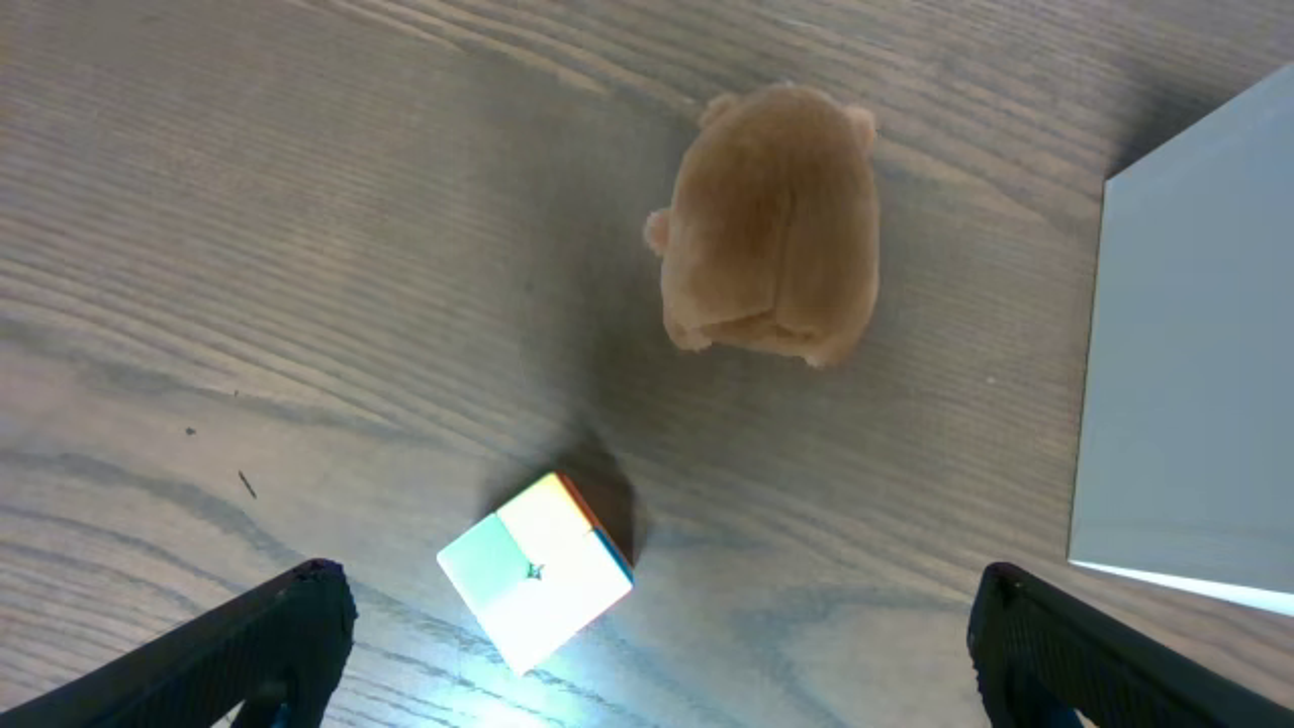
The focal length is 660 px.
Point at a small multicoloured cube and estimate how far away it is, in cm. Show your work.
Position in the image: (536, 567)
Edges: (476, 616), (601, 526)
Apparent span = sqrt((601 - 476)**2 + (616 - 526)**2) = 154 px
Real span ~ 5.1 cm
Depth = focal length * real span / apparent span = 660 * 5.1 / 154 = 21.9 cm
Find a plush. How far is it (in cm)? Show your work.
Position in the image: (761, 235)
Edges: (762, 89), (762, 350)
Apparent span = 350 - 89 = 261 px
Real span ~ 9.8 cm
Depth = focal length * real span / apparent span = 660 * 9.8 / 261 = 24.8 cm
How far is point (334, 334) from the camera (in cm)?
29.1
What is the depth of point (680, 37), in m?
0.327
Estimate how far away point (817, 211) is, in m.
0.228
